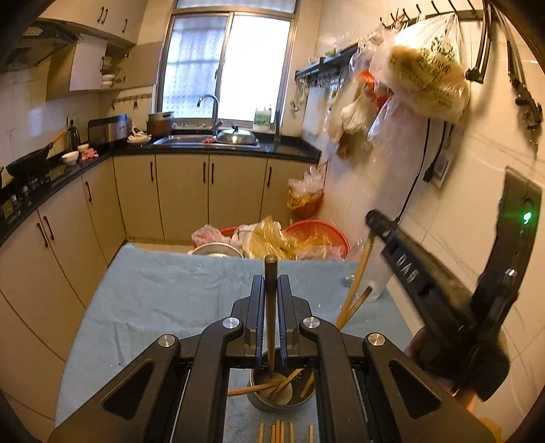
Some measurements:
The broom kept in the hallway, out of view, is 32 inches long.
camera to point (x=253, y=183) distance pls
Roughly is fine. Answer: 1331 mm.
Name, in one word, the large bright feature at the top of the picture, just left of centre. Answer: Window
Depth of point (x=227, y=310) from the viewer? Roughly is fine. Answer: 372 mm.
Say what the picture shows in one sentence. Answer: The picture shows a dark gripper reaching over a blue-grey table in a kitchen, close to a black container and some long wooden sticks.
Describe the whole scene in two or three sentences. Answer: A kitchen with beige cabinets and dark countertops surrounds a table with a blue-grey covering. A black container with long wooden sticks stands on the table near the dark gripper, with plastic bags and red containers behind it. More plastic bags and black cables hang on the tiled wall at the right, and a sink sits below a bright window.
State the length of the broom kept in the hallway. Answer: The broom is 32 inches long.
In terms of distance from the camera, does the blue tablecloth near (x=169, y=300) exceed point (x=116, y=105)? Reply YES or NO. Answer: NO.
